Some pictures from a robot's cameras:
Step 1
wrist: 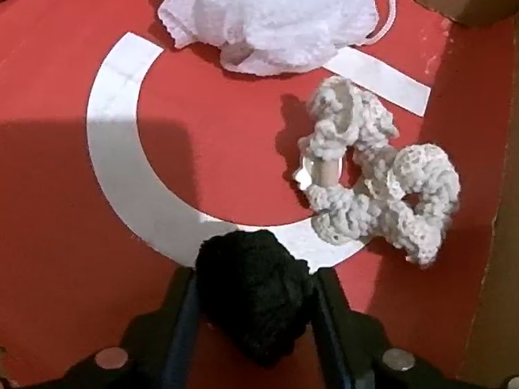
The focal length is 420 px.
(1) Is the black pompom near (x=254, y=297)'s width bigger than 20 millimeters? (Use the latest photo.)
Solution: Yes
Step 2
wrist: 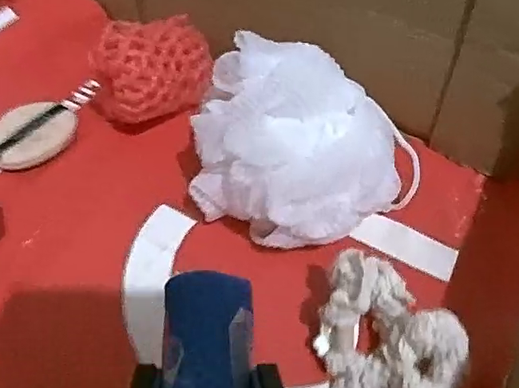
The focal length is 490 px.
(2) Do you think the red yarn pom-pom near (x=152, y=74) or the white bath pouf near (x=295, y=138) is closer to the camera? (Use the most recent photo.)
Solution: The white bath pouf
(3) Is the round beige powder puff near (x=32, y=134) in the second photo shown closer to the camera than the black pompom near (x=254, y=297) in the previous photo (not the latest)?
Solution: No
